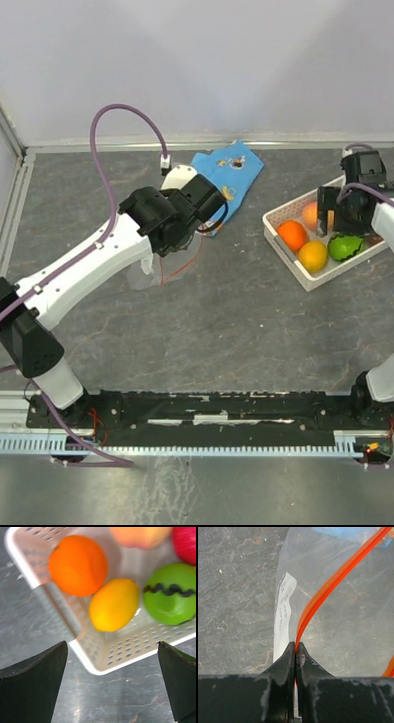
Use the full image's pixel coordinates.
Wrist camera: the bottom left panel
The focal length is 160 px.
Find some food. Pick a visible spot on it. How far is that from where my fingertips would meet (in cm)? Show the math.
Where the fingertips would meet: at (111, 643), depth ≈ 14.9 cm
Food: at (114, 604), depth ≈ 21.4 cm
Ahead = object depth - fingertip depth = 21.4 - 14.9 = 6.5 cm
Right of the fingertips ≈ 0.2 cm
Down from the fingertips ≈ -4.5 cm
Total distance = sqrt(ahead^2 + right^2 + down^2) = sqrt(6.5^2 + 0.2^2 + (-4.5)^2) = 7.9 cm
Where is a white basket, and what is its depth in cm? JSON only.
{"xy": [118, 657], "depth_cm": 23.3}
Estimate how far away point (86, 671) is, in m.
0.325
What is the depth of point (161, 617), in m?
0.204
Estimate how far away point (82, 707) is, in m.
0.359
